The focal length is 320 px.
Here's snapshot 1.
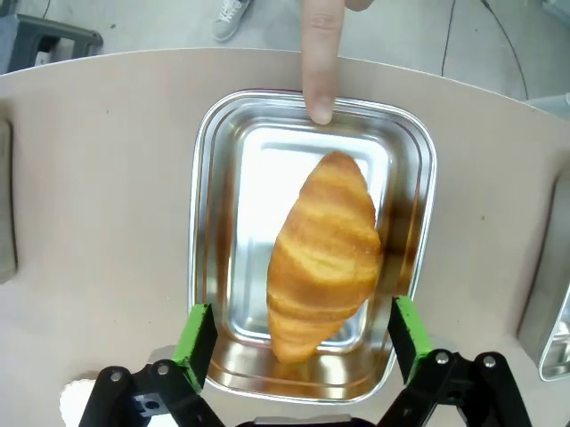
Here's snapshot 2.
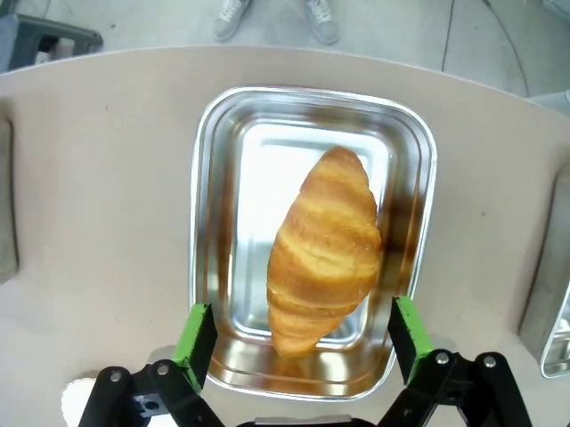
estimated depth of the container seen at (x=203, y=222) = 17 centimeters
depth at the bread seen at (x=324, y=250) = 17 centimeters
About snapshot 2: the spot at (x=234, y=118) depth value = 18 centimeters
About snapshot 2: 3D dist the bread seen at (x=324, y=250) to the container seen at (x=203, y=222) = 7 centimeters
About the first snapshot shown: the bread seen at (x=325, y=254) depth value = 18 centimeters
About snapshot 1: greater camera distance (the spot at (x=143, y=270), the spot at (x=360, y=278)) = the spot at (x=143, y=270)
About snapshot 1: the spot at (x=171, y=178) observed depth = 22 centimeters
